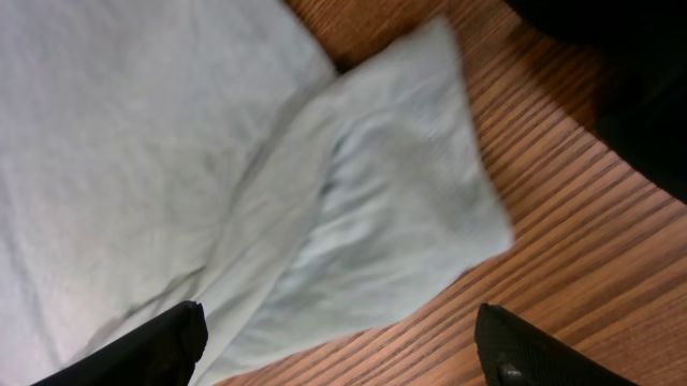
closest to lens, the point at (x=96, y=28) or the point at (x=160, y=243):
the point at (x=96, y=28)
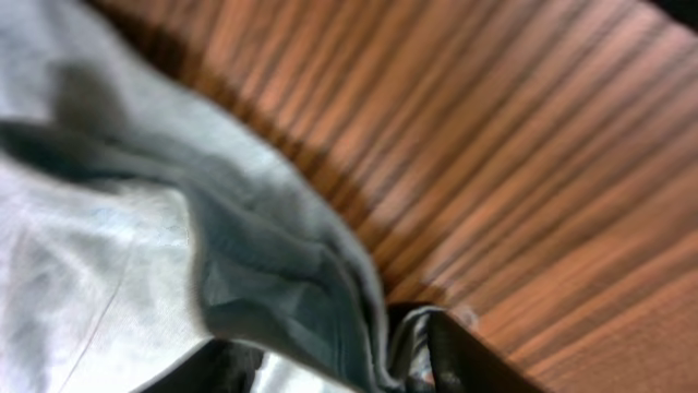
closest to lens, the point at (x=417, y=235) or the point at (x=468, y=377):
the point at (x=468, y=377)
